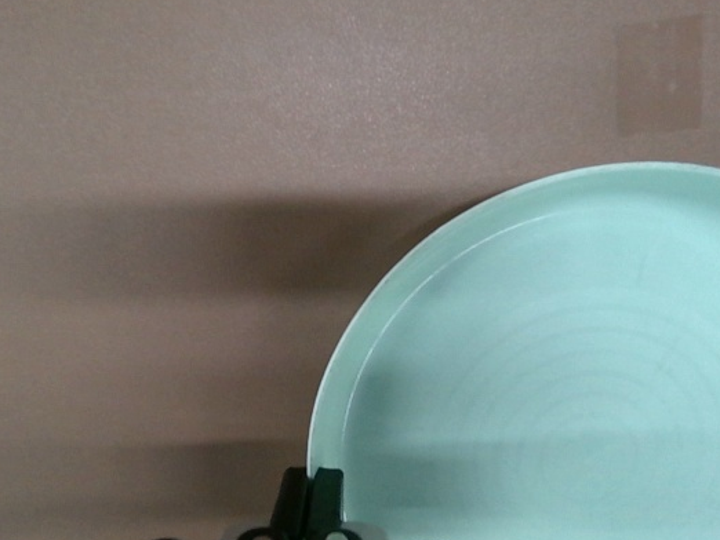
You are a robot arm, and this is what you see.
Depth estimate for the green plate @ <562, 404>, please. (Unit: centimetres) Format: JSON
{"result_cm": 17.2}
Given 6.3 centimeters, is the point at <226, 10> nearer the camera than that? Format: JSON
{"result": false}
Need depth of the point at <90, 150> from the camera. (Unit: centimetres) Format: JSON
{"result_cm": 15.8}
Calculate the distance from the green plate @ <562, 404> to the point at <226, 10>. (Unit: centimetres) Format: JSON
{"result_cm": 15.7}
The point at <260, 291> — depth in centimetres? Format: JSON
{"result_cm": 16.7}
